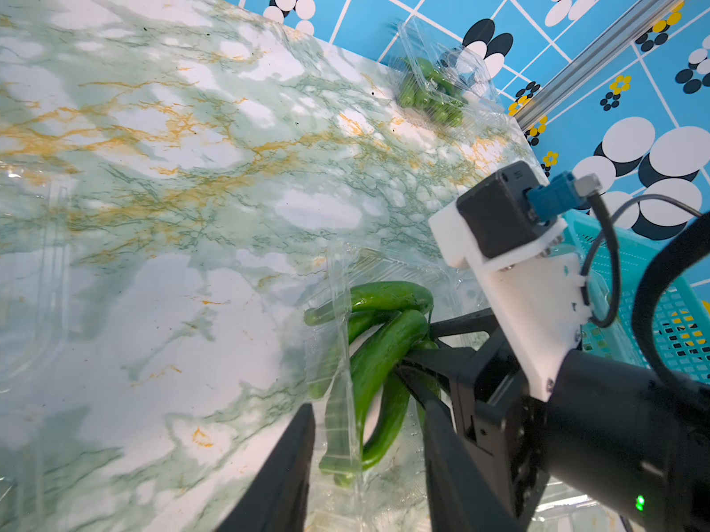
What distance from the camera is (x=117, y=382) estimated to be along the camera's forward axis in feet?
0.540

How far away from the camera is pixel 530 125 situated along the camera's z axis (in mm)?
688

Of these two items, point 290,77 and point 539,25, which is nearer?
point 290,77

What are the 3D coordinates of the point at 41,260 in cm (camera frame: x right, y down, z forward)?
(-16.9, -0.3, 16.6)

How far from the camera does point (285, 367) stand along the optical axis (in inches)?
8.25

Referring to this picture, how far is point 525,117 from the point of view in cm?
68.2

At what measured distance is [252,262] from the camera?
225mm

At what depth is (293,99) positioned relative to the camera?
31.0cm

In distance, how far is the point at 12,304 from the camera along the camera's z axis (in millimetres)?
155

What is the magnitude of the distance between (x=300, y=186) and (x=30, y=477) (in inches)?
8.85

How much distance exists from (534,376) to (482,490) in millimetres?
90

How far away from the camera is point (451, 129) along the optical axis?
461 millimetres

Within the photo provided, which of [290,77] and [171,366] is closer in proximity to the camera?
[171,366]

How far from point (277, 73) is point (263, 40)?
0.146ft

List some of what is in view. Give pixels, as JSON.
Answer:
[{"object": "open clear container", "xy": [341, 368]}, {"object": "empty clear container", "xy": [15, 276]}]

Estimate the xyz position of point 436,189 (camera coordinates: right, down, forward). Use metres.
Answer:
(0.108, -0.095, 0.386)

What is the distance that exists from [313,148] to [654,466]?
30.3cm

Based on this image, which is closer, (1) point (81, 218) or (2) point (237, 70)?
(1) point (81, 218)
